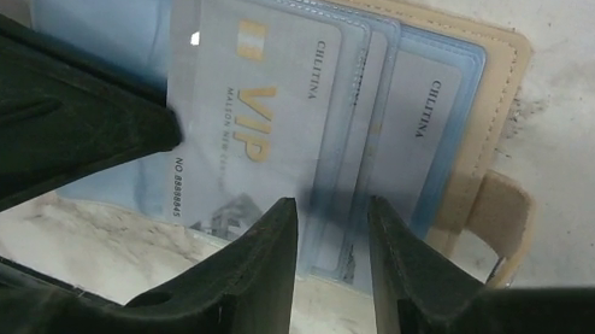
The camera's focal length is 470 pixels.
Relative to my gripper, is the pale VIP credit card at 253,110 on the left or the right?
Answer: left
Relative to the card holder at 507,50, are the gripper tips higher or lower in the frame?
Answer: lower
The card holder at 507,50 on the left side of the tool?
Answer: no
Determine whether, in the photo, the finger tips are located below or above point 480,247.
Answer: above
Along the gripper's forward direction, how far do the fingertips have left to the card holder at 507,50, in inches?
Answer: roughly 0.8 inches
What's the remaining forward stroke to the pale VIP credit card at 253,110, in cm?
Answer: roughly 2.4 centimetres
